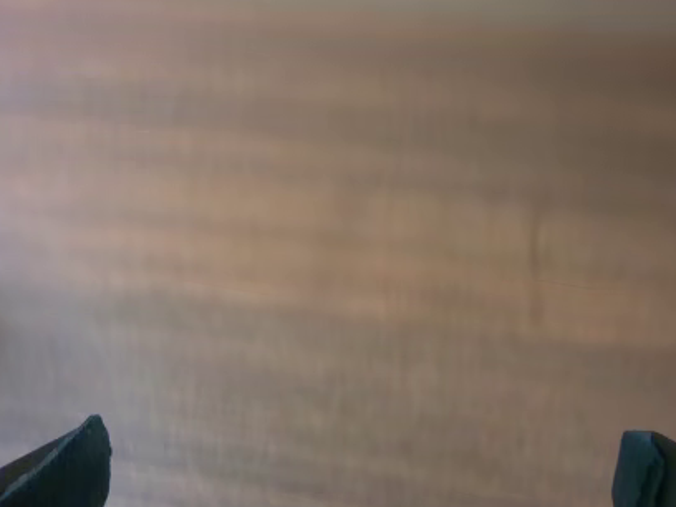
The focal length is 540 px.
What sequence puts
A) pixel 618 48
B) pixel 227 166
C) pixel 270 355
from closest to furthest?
1. pixel 270 355
2. pixel 227 166
3. pixel 618 48

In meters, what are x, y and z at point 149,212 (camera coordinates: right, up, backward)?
(-0.105, 0.023, -0.309)

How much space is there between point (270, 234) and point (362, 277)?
0.058 metres

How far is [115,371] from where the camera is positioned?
0.233 meters

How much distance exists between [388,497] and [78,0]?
55.8 centimetres

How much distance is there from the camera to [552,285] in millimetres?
268

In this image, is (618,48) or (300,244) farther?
(618,48)

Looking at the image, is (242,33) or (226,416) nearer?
(226,416)

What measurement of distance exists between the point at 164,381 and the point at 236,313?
0.044 meters

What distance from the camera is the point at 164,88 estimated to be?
41.5 centimetres

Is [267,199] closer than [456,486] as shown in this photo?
No

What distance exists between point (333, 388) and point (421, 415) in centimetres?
3.8

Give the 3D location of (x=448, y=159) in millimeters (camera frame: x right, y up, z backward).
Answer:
(72, 61, -349)

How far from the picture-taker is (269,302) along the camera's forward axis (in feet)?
0.858

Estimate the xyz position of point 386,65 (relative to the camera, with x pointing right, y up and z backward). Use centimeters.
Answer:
(4.1, 15.7, -44.8)

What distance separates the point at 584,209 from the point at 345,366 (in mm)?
180

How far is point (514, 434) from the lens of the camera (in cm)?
21.0

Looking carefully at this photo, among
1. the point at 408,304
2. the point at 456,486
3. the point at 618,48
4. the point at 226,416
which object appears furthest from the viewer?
the point at 618,48

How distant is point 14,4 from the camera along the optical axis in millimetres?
534

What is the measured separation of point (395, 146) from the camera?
1.182 ft

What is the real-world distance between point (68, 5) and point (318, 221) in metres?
0.403

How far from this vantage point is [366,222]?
0.303 metres

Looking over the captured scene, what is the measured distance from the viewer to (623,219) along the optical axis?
1.004 ft
